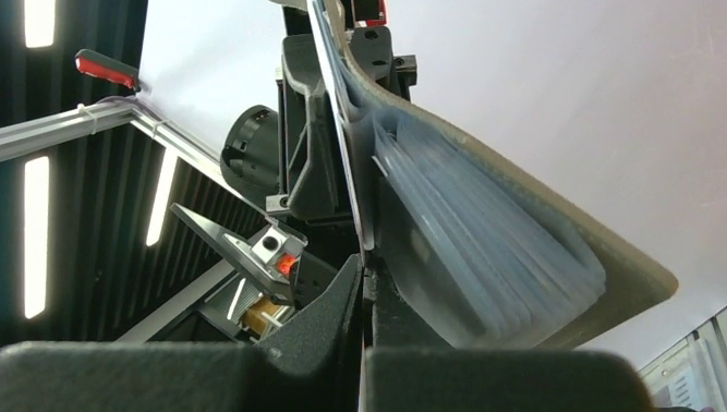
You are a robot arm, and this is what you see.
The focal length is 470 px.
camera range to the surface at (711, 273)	55.2 centimetres
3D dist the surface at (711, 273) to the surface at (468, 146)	59.3 centimetres
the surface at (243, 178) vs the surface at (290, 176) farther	The surface at (243, 178)
